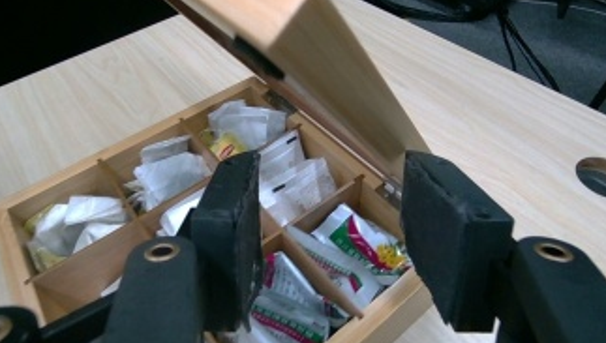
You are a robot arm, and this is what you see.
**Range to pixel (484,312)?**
about 7.5 centimetres

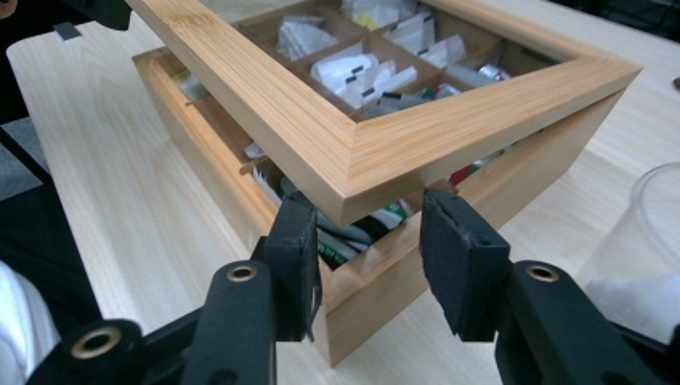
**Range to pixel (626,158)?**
about 27.7 centimetres

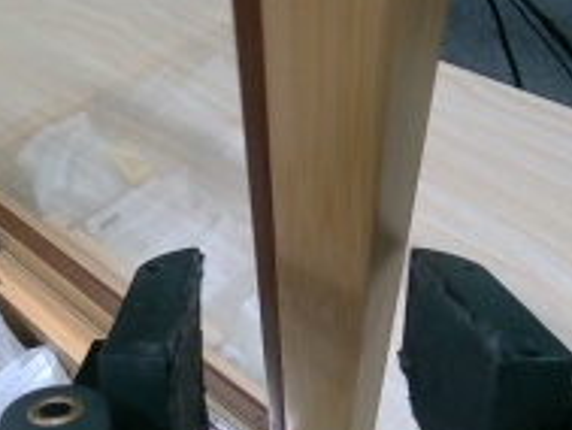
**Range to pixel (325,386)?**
about 12.5 centimetres

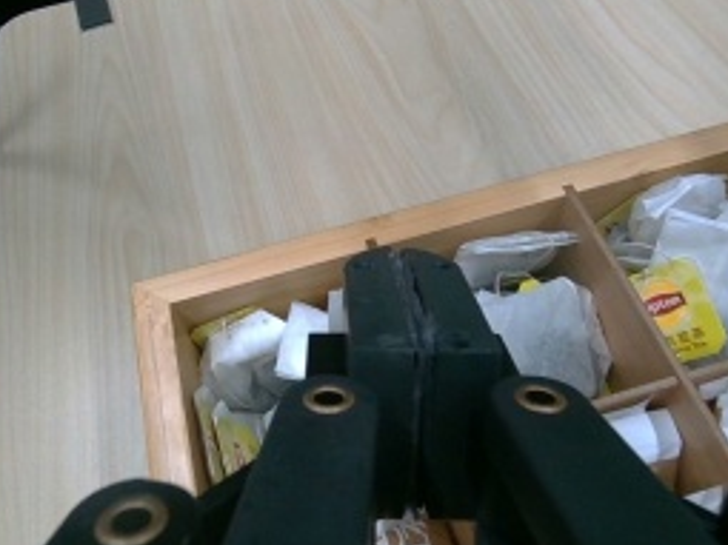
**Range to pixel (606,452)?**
about 6.3 centimetres

